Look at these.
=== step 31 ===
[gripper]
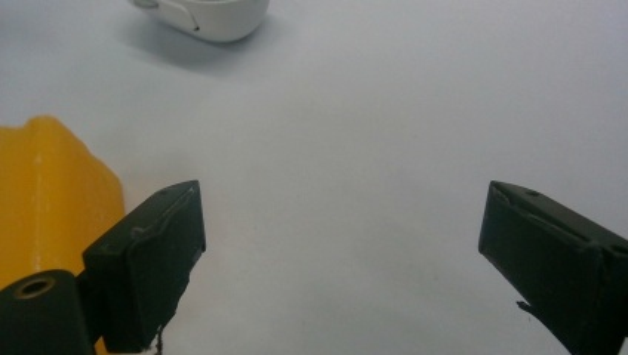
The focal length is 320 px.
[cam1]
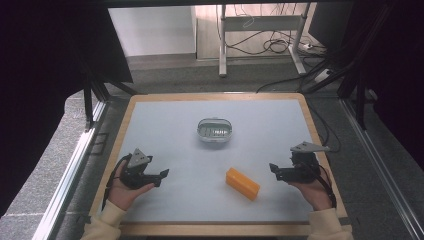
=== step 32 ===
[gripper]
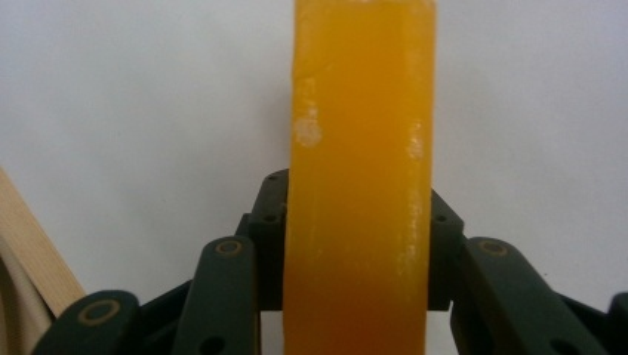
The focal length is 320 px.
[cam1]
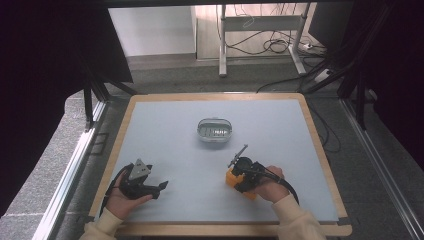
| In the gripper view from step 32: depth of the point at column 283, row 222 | 0.08 m. |
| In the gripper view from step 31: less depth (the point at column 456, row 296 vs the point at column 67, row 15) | The point at column 456, row 296. |
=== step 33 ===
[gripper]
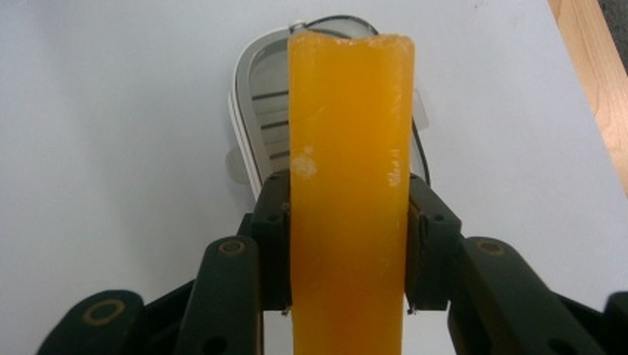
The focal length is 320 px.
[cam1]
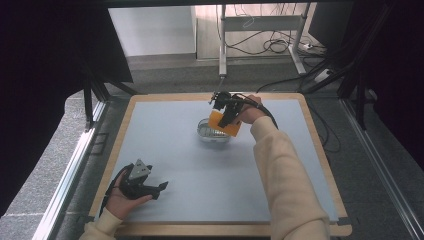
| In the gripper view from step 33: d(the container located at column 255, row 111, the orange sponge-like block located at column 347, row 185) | 0.10 m. |
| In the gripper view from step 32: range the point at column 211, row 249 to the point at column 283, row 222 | 0.02 m. |
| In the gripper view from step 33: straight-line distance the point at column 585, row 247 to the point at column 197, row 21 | 0.31 m. |
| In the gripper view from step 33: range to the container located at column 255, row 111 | 0.16 m. |
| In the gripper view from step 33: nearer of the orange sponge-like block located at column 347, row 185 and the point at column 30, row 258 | The orange sponge-like block located at column 347, row 185. |
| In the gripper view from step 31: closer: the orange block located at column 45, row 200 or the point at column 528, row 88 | The orange block located at column 45, row 200. |
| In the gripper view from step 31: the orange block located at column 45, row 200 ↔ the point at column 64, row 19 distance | 0.27 m. |
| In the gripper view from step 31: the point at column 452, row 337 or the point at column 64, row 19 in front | The point at column 452, row 337. |
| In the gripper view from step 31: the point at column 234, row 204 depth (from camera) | 0.20 m. |
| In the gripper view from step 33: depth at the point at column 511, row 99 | 0.23 m. |
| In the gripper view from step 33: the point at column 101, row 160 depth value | 0.20 m. |
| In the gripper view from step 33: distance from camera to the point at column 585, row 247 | 0.23 m. |
